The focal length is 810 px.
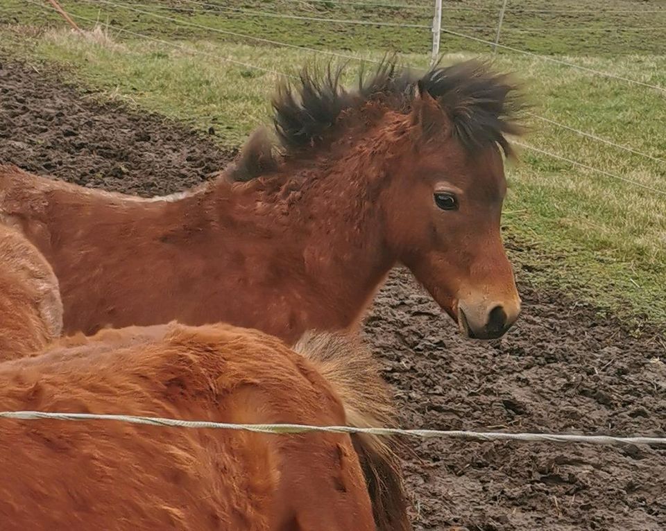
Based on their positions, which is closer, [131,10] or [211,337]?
[211,337]

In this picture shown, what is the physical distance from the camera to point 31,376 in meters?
2.01

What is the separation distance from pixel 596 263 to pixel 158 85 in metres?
6.79

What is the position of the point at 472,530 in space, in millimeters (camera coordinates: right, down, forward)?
(642, 1225, 3756)

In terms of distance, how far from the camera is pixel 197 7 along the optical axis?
64.3 ft

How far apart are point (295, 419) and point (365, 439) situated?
0.34 meters

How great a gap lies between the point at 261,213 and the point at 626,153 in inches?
310

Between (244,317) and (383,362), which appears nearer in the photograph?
(244,317)

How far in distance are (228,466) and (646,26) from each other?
74.7 ft

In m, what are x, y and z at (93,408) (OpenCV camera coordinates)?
(-0.58, 0.35, 1.97)

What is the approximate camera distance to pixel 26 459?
180cm

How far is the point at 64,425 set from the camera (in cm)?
189

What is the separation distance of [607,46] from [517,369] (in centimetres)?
1650

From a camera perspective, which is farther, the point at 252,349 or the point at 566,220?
the point at 566,220

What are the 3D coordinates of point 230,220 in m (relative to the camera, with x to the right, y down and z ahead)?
(-0.50, -0.22, 4.00)

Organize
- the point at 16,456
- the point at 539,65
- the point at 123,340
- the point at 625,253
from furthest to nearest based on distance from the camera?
the point at 539,65 → the point at 625,253 → the point at 123,340 → the point at 16,456

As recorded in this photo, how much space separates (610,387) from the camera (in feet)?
16.7

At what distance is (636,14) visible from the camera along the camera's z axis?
23.7m

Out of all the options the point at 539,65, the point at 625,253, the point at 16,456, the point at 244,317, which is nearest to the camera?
the point at 16,456

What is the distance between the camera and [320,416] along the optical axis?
2.30 metres

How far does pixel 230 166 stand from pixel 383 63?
107cm

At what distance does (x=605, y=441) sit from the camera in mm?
2016

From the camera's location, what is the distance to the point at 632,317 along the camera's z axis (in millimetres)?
6133
